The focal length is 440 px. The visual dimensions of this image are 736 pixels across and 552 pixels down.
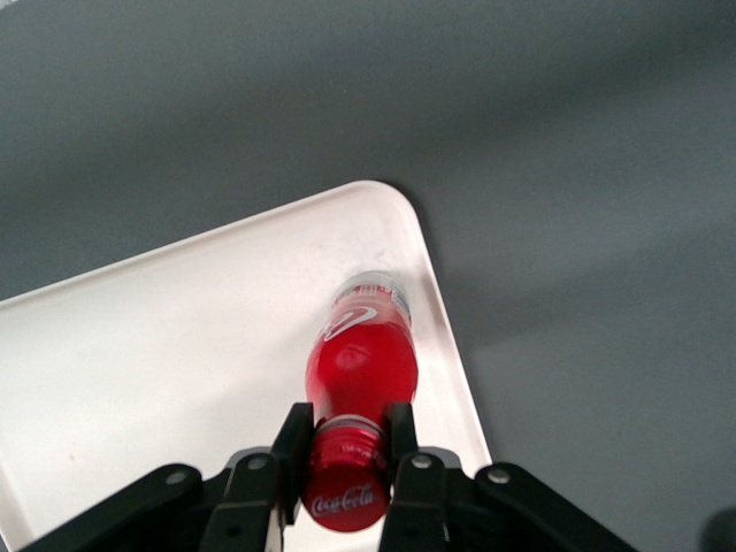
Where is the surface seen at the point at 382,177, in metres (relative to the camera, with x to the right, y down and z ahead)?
(0.006, -0.065, 0.292)

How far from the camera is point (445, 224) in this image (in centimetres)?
29.5

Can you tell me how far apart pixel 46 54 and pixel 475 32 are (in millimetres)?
278

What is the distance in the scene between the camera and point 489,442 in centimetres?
31.8

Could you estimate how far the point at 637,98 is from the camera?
10.95 inches

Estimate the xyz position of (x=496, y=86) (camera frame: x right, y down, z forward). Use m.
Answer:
(0.078, -0.121, 0.280)

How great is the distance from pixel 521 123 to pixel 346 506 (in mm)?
249

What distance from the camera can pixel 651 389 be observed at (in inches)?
12.11

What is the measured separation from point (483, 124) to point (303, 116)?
11.7 cm

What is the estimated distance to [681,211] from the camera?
28.8cm

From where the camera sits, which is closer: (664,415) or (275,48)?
(275,48)

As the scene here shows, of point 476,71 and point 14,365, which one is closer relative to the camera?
point 476,71

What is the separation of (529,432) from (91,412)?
1.052 feet

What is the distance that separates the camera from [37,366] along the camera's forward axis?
320 mm

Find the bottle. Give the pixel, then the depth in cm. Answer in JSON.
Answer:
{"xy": [359, 361], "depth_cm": 17.6}

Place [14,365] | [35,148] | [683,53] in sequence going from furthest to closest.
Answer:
[14,365]
[35,148]
[683,53]

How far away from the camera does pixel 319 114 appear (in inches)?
11.30

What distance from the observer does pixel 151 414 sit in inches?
12.70

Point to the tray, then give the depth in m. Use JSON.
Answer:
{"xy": [150, 369], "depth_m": 0.317}
